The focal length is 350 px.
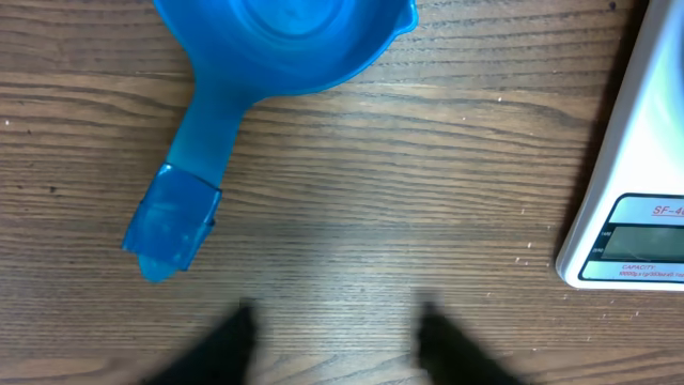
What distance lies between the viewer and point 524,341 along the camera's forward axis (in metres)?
0.226

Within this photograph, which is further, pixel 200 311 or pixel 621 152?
pixel 200 311

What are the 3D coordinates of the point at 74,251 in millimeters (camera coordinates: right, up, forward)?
(-144, -31, 184)

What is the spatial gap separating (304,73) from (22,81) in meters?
0.131

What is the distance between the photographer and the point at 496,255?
0.662ft

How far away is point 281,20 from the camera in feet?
0.488

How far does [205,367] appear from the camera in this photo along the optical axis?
6.0 centimetres

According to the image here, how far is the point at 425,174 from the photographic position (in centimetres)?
18.2

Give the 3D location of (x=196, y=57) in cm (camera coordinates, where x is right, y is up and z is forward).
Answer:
(-4.7, 4.4, 11.1)

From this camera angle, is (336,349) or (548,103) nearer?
(548,103)

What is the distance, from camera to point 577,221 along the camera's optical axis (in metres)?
0.185

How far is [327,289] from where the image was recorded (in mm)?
202

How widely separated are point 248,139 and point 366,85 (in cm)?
6.3

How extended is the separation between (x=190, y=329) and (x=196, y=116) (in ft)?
0.475

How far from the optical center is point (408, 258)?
0.198 m

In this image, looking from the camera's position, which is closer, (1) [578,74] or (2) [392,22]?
(2) [392,22]

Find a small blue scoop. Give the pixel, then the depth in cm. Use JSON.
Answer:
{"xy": [267, 43], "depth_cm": 15.0}

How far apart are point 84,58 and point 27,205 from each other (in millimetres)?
83
